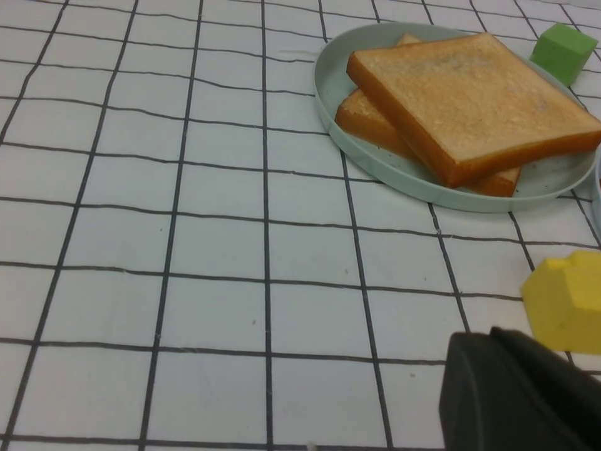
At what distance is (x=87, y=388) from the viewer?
21.6 cm

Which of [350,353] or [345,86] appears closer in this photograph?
[350,353]

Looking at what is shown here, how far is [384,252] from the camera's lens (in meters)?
0.295

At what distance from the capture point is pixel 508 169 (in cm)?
32.9

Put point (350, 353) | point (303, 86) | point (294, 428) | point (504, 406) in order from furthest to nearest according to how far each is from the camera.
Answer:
point (303, 86), point (350, 353), point (294, 428), point (504, 406)

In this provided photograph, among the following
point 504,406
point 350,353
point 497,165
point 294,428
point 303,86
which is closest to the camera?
point 504,406

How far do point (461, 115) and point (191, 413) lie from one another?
0.222 metres

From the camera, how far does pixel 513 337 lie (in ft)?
0.366

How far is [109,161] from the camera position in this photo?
303 mm

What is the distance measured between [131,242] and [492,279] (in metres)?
0.183

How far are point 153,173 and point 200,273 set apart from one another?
0.072 metres

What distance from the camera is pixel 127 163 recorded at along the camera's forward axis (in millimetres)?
304

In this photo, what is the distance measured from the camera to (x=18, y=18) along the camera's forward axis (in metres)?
0.380

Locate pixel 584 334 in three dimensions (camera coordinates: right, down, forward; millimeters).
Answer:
(127, 49, 262)

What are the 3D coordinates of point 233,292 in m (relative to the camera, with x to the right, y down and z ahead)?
(-0.031, 0.031, 0.260)

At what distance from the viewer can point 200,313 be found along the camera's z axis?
9.81 inches

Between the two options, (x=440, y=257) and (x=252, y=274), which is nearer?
(x=252, y=274)

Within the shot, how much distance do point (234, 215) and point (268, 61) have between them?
0.154m

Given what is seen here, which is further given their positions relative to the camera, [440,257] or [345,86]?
[345,86]

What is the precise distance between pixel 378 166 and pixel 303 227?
5.9 centimetres

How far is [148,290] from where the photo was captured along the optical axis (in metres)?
0.252

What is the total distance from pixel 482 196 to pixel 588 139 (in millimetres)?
81

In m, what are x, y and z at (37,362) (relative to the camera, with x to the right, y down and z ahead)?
(-0.104, 0.054, 0.220)
